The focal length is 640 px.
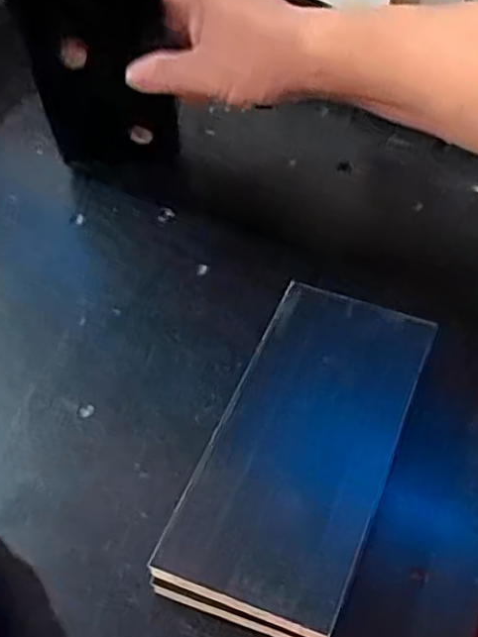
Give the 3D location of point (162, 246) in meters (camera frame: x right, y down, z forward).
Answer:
(-0.054, -0.047, 0.473)

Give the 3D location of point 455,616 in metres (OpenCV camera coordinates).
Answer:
(0.107, 0.148, 0.290)

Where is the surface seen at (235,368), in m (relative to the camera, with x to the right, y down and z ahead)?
(-0.002, 0.033, 0.390)

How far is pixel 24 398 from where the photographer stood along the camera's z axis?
1.270ft

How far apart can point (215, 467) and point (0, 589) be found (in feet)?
0.42

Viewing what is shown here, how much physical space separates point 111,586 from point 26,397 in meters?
0.13

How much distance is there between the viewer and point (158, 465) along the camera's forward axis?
1.161ft

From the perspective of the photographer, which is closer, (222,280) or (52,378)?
(52,378)

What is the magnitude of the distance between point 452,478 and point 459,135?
0.20 m

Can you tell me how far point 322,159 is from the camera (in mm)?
523

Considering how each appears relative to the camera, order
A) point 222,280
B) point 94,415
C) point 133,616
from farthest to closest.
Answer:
point 222,280 → point 94,415 → point 133,616

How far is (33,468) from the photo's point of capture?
356mm

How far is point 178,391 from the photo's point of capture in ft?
1.26

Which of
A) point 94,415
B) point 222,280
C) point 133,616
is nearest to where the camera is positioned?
point 133,616

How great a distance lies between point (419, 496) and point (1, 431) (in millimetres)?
242

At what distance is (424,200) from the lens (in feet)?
1.64

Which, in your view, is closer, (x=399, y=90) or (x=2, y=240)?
(x=399, y=90)

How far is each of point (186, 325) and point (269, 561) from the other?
7.03 inches

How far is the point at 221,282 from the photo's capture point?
1.461 feet

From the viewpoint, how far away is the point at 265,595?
0.891ft

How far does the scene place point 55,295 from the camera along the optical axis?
17.51 inches

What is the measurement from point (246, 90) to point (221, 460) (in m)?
0.23
